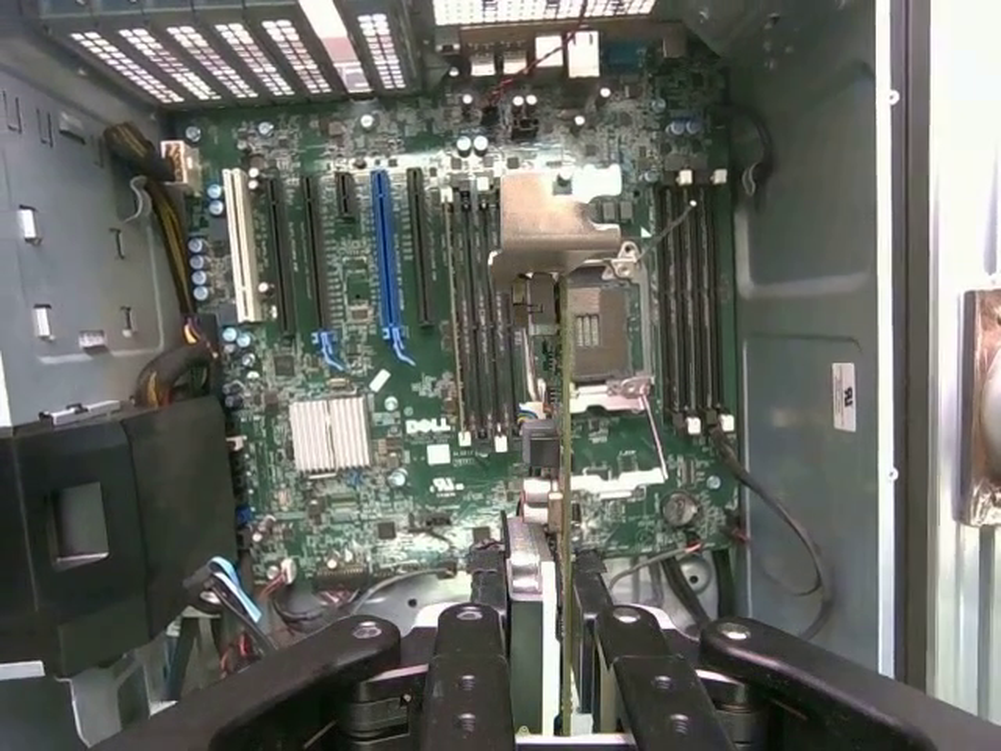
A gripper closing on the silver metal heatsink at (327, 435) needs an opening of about 5 centimeters.
